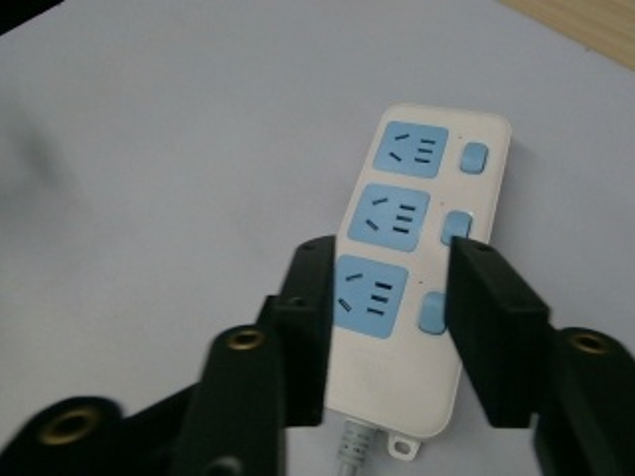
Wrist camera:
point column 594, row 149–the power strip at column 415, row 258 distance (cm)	13.3
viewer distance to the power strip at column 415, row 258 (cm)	19.1
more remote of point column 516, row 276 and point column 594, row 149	point column 594, row 149
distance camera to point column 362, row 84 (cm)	29.0
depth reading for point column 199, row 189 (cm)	28.3
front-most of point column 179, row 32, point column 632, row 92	point column 632, row 92
